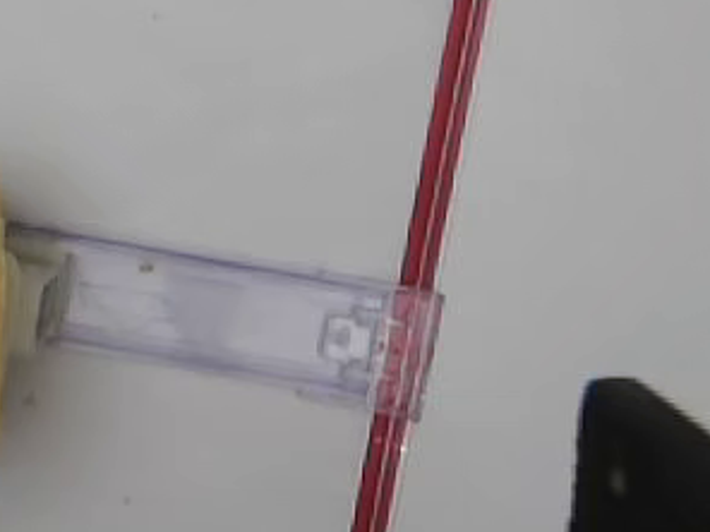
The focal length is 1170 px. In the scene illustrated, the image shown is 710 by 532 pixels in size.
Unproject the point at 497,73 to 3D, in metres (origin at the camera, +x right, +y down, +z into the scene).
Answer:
(0.042, -0.057, 0.348)

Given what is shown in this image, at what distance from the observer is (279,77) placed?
33.9cm

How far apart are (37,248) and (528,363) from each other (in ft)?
0.49

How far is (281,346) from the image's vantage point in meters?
0.35

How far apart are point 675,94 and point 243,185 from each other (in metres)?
0.13

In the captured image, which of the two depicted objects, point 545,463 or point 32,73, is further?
point 545,463

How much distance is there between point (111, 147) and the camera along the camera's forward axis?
1.104ft

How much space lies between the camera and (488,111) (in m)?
0.35

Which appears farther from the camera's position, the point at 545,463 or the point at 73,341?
the point at 545,463

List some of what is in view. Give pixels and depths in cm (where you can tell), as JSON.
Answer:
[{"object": "clear holder", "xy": [214, 319]}, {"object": "red strip", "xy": [437, 164], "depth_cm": 35.0}]

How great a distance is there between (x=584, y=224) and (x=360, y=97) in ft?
0.25

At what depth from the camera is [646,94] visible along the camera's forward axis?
1.164 feet

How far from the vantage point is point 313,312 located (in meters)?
0.35

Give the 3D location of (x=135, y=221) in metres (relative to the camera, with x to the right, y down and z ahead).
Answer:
(-0.065, -0.013, 0.341)

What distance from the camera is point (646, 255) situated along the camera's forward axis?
1.193 ft

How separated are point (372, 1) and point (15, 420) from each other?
0.16 meters

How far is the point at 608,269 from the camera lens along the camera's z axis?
36.3 centimetres
